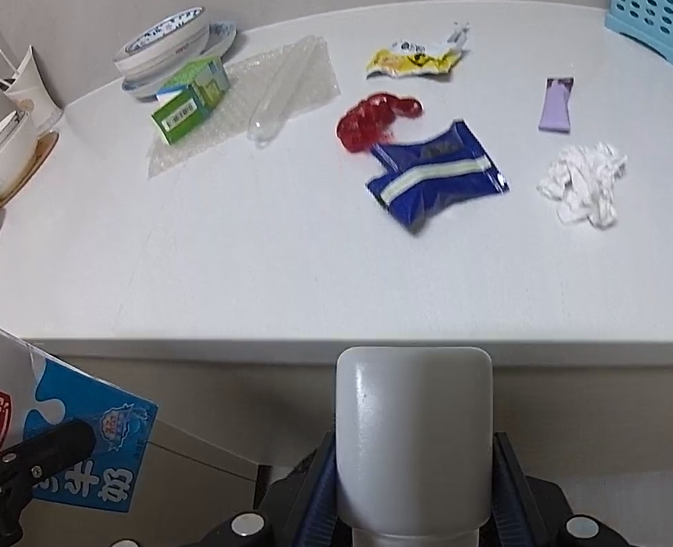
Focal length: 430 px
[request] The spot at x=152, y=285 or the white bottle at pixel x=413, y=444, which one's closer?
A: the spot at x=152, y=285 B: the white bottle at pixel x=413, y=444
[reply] B
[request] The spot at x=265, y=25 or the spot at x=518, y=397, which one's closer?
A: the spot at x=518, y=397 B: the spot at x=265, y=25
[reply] A
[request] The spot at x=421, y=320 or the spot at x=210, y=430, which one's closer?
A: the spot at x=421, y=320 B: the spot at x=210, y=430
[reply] A
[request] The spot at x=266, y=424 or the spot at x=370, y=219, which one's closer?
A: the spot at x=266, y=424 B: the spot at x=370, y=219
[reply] B
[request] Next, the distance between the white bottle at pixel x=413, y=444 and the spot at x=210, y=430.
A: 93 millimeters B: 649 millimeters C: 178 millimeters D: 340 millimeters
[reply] B
